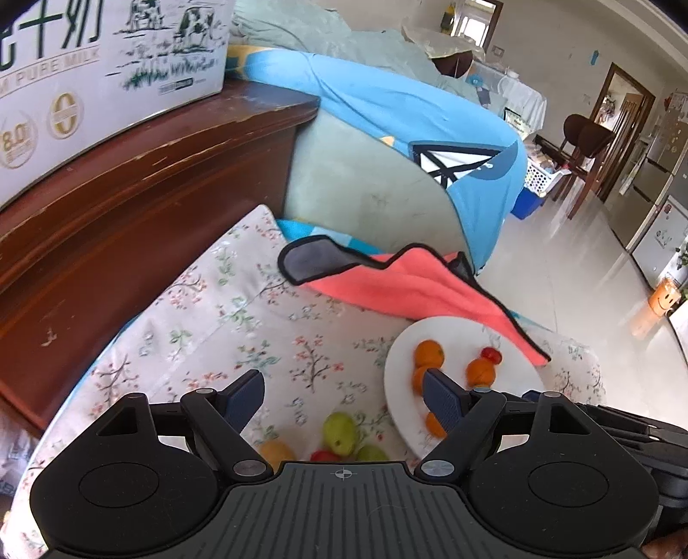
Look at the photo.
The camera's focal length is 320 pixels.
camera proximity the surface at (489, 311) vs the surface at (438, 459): The surface at (438, 459)
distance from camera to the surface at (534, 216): 175.9 centimetres
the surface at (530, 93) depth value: 170.4 centimetres
